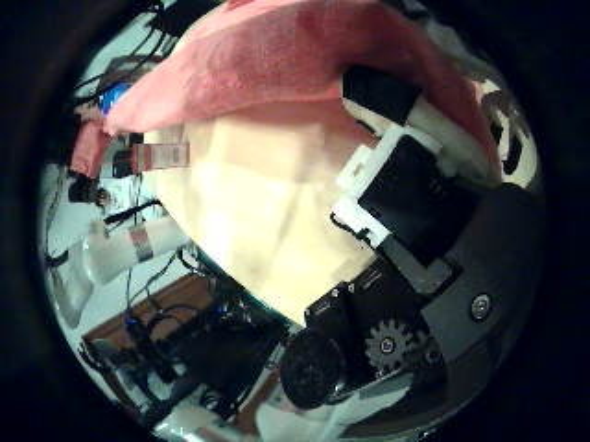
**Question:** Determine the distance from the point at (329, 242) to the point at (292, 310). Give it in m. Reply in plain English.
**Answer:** Estimated: 0.121 m.

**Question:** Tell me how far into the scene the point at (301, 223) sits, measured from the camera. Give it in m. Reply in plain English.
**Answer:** 0.129 m from the camera.

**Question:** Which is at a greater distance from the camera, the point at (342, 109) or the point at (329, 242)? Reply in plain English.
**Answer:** The point at (329, 242) lies farther out.

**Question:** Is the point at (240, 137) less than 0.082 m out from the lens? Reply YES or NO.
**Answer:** NO

